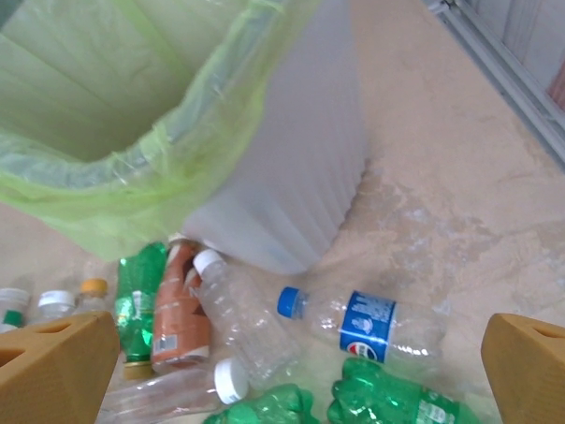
Swiping on a touchscreen showing this image from the white cap at column 231, row 381 straight over to the blue-capped bottle at column 385, row 330, would the swipe go right or left?
Right
If you number the objects in this photo along a horizontal line so that the blue-capped bottle at column 385, row 330 gets a smaller number than the white cap at column 231, row 381, do you start counting from the right or left?
Right
